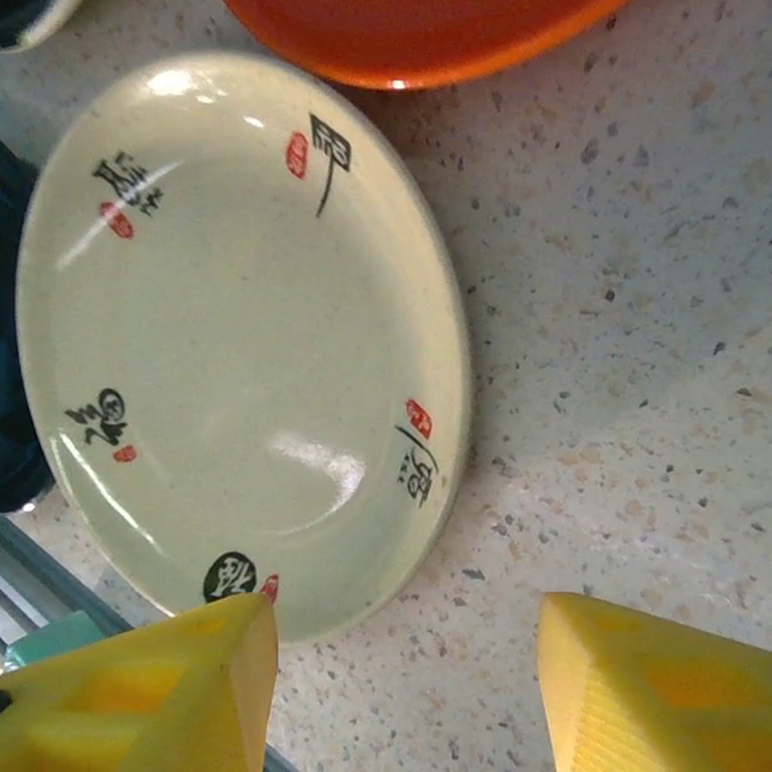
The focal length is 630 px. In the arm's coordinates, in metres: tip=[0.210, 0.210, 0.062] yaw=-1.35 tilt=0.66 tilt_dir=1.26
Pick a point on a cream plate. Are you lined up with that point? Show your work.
Cream plate: at (242, 322)
Going straight down, the gripper lands at: (543, 518)
Error right in the image ≈ -0.091 m
Error up in the image ≈ 0.042 m
Image right, in the arm's axes = (cos(yaw), sin(yaw)) = (cos(-1.35), sin(-1.35)) = (0.219, -0.976)
Image up, in the arm's axes = (-sin(yaw), cos(yaw)) = (0.976, 0.219)
Move = error right × image right + error up × image up = -0.091 × (0.219, -0.976) + 0.042 × (0.976, 0.219) = (0.021, 0.098) m
Goal = tip + move = (0.210, 0.210) + (0.021, 0.098) = (0.231, 0.308) m
Length of the move = √(0.021² + 0.098²) = 0.100 m
Lined up (within 0.02 m)? 0.100 ≥ 0.02, so no
